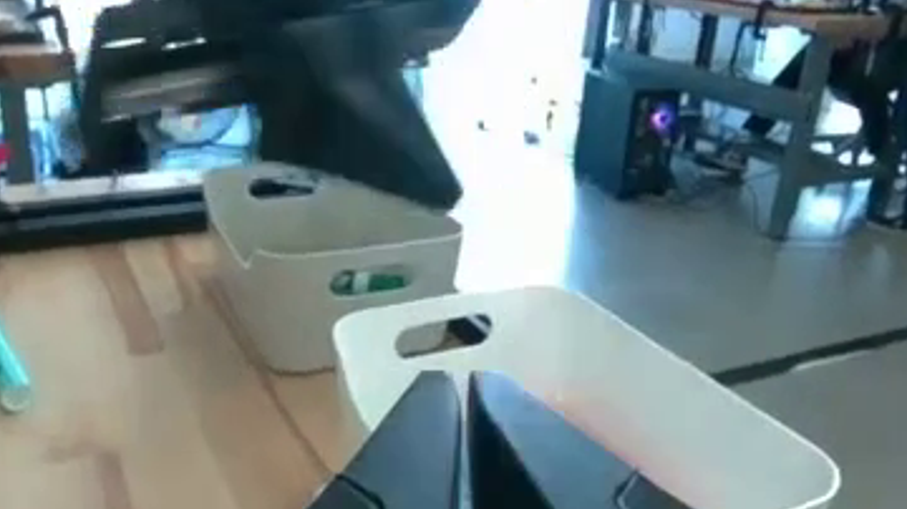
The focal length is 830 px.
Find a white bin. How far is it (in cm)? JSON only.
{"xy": [691, 434], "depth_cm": 36.4}
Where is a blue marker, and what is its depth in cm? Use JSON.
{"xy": [8, 376], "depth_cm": 46.2}
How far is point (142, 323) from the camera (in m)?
0.562
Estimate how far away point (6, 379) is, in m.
0.462
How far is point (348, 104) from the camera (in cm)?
27.8
